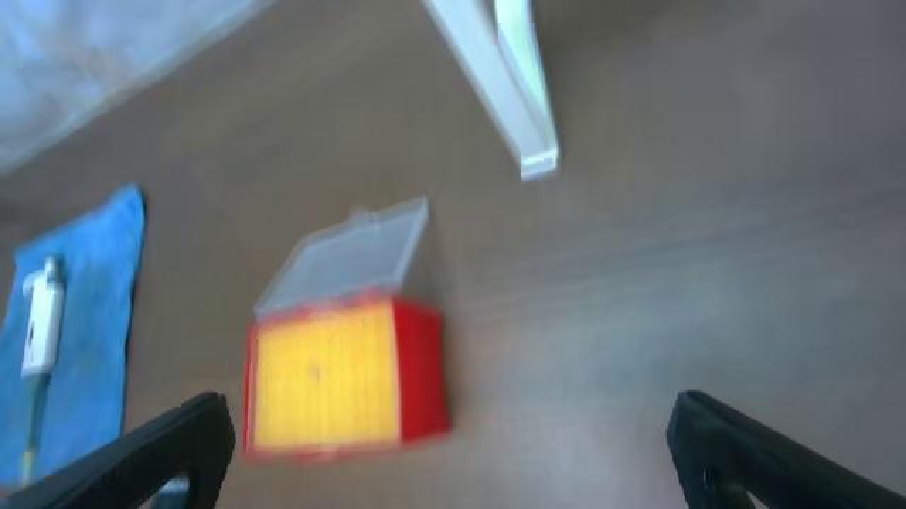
**Question:** Before grasping the tip box seen at (347,375), does the gripper need to go left?
**Answer:** Yep.

**Question:** How much reach is still needed along the approach axis to get level with the tip box seen at (347,375)? In inches, please. No need to be exact. Use a full sentence.
**Answer:** The axial distance from the jaws to the tip box seen at (347,375) is 5 in.

